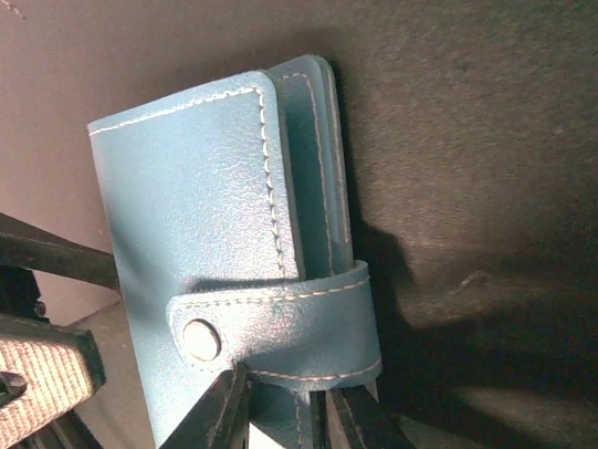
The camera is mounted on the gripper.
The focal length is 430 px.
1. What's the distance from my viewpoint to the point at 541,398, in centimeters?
Approximately 7.0 centimeters.
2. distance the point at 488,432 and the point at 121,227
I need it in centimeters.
Roughly 9.5 centimeters in a straight line.
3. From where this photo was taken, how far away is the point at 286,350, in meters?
Approximately 0.081 meters.
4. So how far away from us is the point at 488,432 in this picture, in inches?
Approximately 3.0 inches.
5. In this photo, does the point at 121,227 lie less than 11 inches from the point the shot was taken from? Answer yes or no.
yes
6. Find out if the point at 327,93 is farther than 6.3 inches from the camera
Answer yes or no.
no
